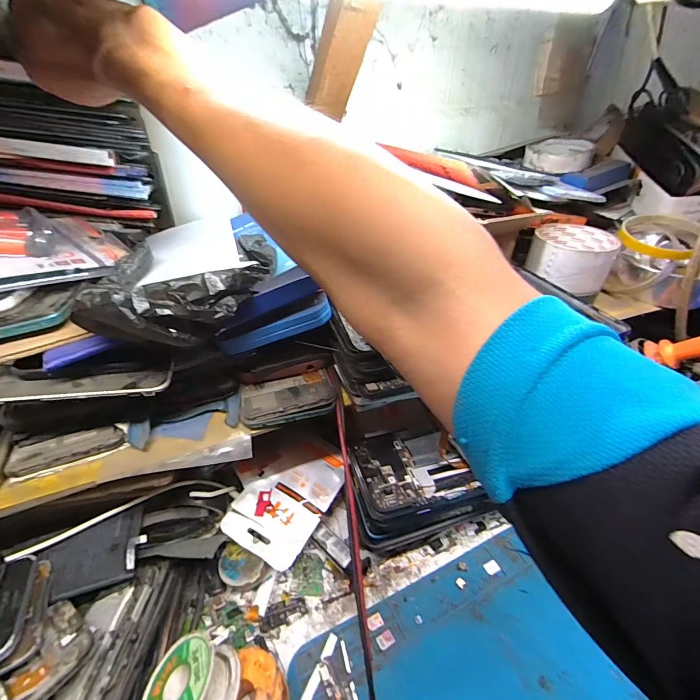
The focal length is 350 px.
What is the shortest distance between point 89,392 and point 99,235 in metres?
0.154

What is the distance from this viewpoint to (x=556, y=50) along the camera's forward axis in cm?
49.8

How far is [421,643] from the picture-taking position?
0.273 metres

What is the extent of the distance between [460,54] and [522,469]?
56.2 cm

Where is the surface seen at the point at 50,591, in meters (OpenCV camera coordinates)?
(-0.199, 0.160, 0.234)

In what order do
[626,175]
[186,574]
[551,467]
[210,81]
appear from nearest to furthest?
1. [551,467]
2. [186,574]
3. [210,81]
4. [626,175]

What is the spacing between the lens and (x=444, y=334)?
5.10 inches

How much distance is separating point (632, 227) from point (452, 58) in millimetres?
319

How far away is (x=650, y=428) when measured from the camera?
3.84 inches

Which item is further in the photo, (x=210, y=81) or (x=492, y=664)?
(x=210, y=81)

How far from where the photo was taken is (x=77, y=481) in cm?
24.2

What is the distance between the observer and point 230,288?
0.217m

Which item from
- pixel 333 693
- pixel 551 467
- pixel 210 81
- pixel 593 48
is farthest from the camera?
pixel 593 48

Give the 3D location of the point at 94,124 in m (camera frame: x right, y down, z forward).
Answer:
(-0.226, -0.200, 0.312)

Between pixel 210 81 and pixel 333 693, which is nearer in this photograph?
pixel 333 693

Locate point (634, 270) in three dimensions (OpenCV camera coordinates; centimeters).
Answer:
(33.1, -9.3, 40.9)

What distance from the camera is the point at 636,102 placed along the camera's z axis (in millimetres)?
545

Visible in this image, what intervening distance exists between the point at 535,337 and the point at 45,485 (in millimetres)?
307

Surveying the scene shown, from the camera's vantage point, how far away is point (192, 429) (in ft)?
0.878

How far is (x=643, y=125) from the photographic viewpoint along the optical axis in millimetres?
467

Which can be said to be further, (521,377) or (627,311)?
(627,311)

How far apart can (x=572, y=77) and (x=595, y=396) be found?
2.150ft

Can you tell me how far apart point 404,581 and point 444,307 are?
28.6cm
